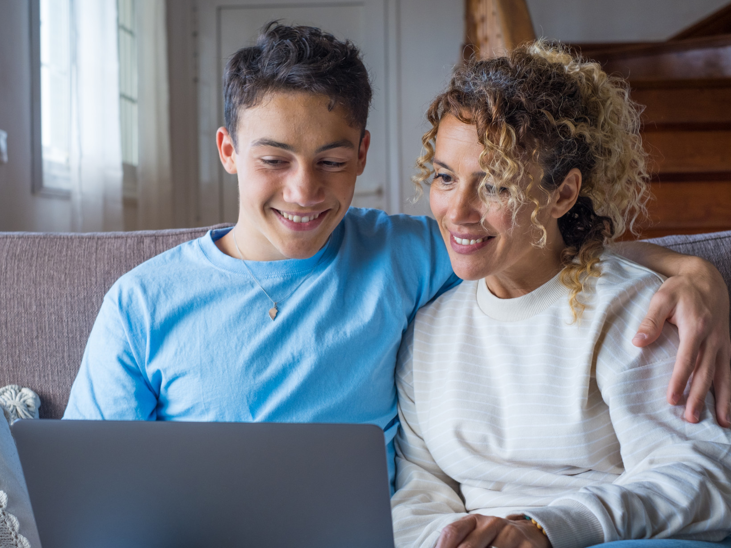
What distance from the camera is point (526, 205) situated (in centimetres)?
102

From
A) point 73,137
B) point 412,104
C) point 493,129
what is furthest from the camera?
point 412,104

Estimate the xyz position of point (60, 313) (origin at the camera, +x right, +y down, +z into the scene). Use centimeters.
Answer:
(-58, 7, 128)

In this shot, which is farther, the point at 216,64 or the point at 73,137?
the point at 216,64

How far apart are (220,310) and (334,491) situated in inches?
20.5

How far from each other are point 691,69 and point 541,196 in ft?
8.73

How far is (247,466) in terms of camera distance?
0.66 m

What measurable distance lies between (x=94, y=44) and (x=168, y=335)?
2.24 metres

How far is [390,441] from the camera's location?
118 centimetres

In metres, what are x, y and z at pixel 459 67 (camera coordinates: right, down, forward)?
(0.15, -0.34, 1.12)

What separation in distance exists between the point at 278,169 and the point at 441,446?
1.66 feet

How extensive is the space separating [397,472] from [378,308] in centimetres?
28

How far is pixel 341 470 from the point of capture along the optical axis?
66 cm

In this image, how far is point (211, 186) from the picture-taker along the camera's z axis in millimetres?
4257

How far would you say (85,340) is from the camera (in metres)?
1.28

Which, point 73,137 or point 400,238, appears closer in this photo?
point 400,238

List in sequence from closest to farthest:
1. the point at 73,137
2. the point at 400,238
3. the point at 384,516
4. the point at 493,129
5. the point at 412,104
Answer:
the point at 384,516
the point at 493,129
the point at 400,238
the point at 73,137
the point at 412,104

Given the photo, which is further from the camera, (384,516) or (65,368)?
(65,368)

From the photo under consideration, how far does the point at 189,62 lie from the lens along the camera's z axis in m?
4.22

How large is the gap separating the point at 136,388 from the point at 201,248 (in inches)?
10.3

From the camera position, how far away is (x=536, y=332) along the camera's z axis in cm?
103

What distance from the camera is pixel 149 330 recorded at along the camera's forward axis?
3.61ft

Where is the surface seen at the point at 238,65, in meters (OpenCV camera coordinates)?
(-0.21, -0.35, 1.12)
